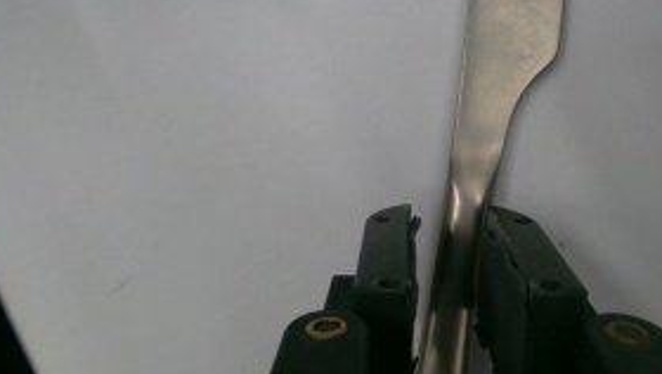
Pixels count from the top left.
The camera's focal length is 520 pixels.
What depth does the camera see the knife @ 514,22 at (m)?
0.11 m
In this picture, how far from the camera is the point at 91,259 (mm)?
135 mm
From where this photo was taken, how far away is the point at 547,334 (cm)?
7 cm
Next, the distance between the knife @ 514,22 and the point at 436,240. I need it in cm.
5 cm
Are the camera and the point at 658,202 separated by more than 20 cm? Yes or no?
no
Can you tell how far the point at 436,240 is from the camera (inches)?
4 in
